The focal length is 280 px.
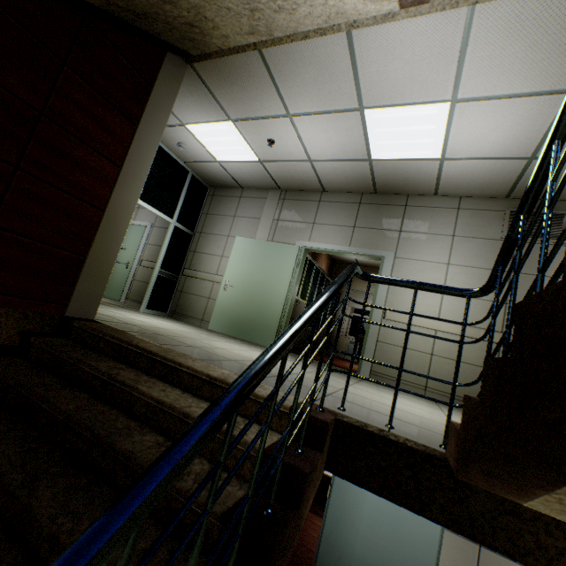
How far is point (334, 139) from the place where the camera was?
4.18 m

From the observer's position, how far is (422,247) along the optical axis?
477 cm

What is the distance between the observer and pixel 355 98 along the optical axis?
134 inches

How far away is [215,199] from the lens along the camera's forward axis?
6.84 metres

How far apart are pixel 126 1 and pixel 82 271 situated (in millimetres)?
2342

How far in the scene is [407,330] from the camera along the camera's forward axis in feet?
6.25

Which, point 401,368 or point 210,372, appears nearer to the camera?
point 401,368

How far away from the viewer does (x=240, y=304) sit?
18.5 ft

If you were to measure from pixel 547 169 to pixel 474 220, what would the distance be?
3933mm

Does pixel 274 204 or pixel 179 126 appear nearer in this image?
pixel 179 126

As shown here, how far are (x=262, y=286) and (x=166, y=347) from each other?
3154mm

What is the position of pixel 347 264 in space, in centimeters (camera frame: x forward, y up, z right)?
(1038, 67, 235)

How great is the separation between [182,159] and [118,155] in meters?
3.32

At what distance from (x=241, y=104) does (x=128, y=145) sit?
1.78 metres

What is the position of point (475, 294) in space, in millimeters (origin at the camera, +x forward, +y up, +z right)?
(1788, -70, 1215)

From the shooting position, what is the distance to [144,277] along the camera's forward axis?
23.3 feet

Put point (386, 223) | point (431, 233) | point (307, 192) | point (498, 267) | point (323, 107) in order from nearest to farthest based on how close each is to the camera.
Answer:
point (498, 267)
point (323, 107)
point (431, 233)
point (386, 223)
point (307, 192)

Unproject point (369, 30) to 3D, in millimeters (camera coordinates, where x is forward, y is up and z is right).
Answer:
(2643, 2358, 805)

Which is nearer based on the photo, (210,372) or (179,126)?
(210,372)

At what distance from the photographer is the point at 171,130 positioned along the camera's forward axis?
506 cm

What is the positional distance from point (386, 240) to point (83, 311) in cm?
455

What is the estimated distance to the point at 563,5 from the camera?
2.13 m

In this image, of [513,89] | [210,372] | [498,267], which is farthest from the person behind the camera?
[513,89]
